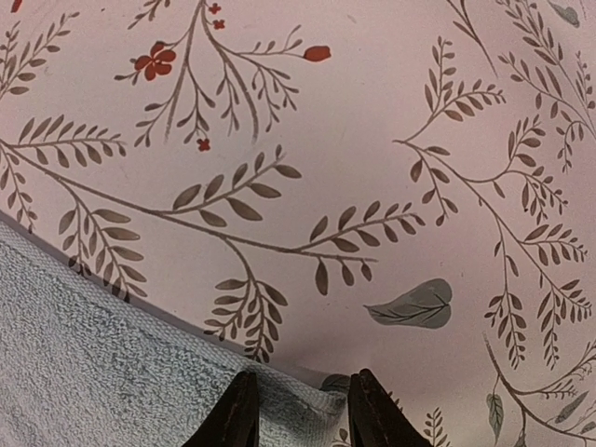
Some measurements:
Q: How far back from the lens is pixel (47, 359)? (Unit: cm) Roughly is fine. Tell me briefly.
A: 9 cm.
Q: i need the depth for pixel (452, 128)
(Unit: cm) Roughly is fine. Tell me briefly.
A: Roughly 9 cm.
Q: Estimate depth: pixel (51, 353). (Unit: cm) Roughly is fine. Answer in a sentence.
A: I'd estimate 9 cm.
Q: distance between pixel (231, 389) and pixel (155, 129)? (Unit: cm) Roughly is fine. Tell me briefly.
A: About 8 cm.
